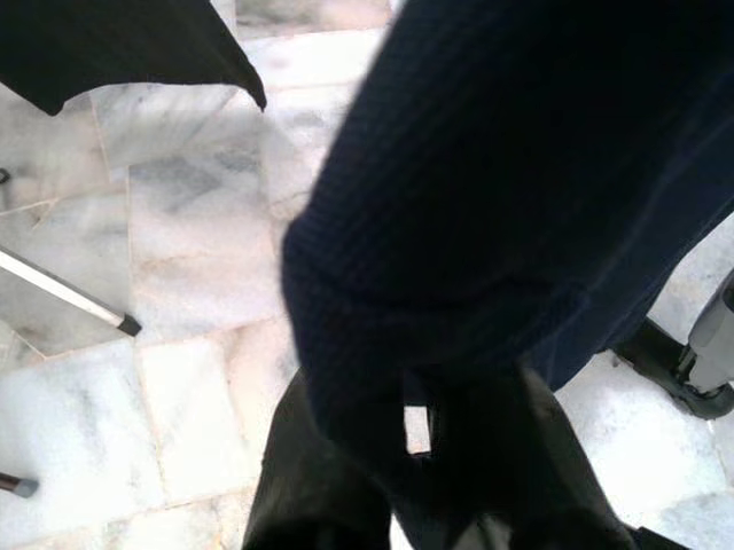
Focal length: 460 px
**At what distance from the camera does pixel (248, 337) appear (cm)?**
About 76.7 cm

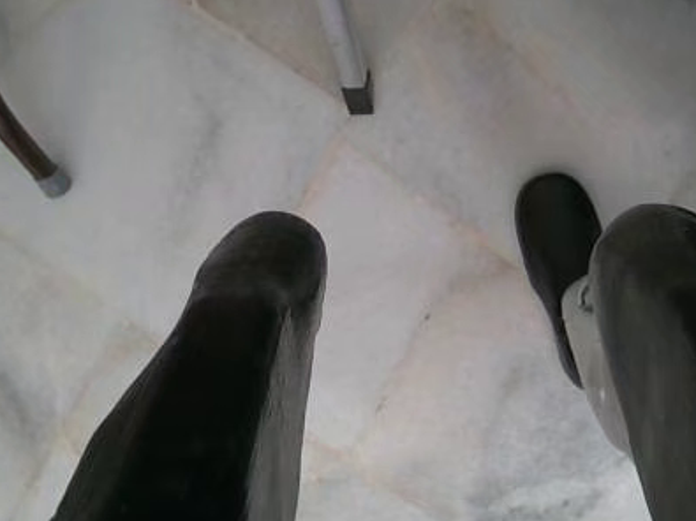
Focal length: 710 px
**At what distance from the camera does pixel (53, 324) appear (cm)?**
About 71.6 cm

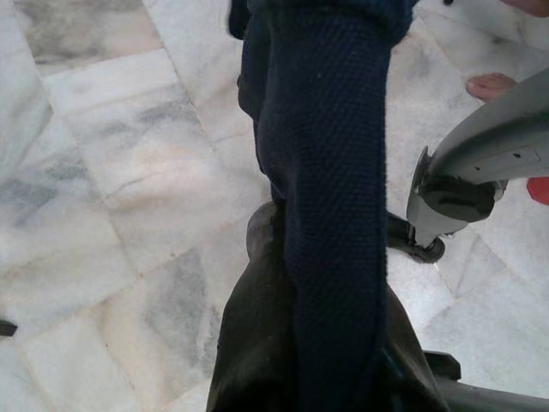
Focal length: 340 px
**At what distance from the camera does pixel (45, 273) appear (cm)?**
About 72.7 cm

